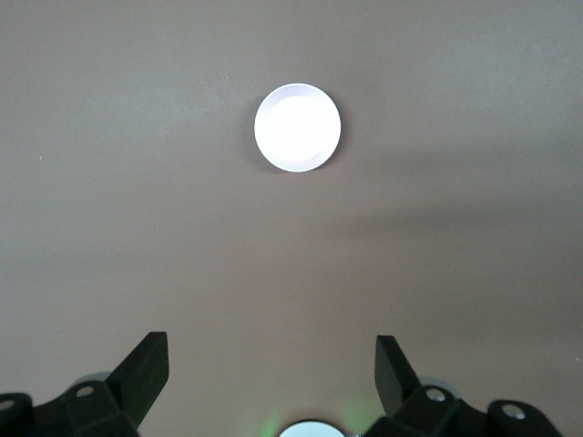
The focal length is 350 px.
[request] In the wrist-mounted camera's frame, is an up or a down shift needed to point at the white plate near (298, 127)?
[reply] up
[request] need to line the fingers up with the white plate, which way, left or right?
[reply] right
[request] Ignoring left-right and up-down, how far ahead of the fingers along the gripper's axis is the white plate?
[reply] 0.375 meters
